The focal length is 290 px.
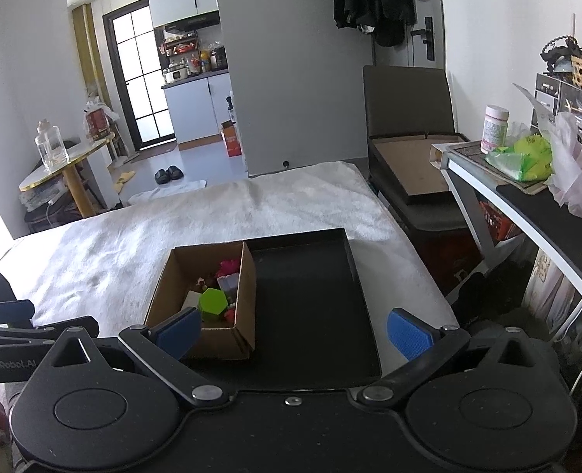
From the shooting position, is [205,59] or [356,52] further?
[205,59]

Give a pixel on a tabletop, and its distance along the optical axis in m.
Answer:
(539, 201), 0.306 m

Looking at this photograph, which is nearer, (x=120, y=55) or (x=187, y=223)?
(x=187, y=223)

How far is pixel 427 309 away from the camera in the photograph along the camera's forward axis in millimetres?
475

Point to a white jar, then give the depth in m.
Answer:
[495,123], 0.399 m

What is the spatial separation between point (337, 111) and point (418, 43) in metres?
0.798

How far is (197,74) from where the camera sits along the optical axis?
2.600m

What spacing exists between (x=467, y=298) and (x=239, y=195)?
2.555 ft

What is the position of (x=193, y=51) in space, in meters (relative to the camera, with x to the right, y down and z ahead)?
(-1.084, -2.054, 2.605)

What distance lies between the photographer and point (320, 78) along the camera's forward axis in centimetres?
165.4

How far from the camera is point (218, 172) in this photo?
2273mm

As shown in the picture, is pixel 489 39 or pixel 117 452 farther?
pixel 489 39

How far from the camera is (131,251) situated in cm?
75.6

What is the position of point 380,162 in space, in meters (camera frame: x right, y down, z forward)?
(0.295, -0.244, 0.904)

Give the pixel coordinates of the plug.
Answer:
(191,299)

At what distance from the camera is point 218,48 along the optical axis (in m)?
2.582

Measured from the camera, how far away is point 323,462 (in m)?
0.038

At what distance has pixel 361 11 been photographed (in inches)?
44.04

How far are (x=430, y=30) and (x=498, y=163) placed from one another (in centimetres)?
97.9

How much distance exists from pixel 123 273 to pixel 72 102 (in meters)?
1.840
